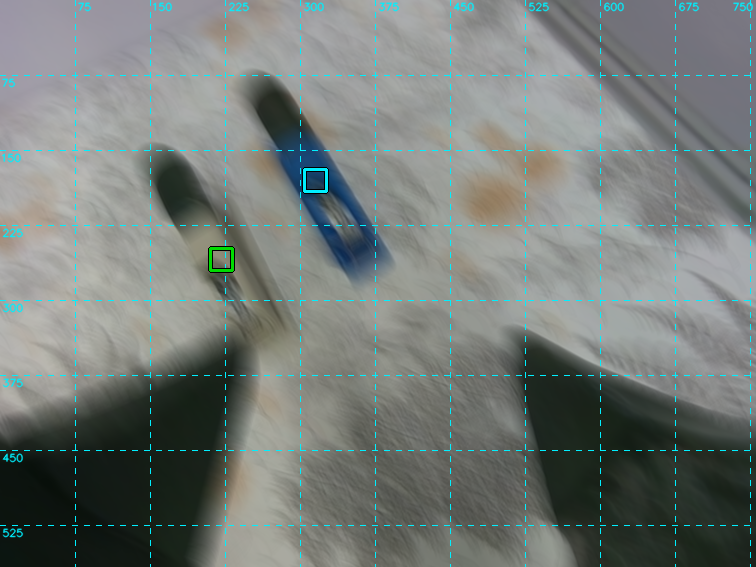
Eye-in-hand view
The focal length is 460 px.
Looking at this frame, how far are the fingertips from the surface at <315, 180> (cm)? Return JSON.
{"value_cm": 17.0}

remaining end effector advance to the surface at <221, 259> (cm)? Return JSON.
{"value_cm": 11.0}

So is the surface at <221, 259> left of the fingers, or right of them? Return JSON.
{"value": "left"}

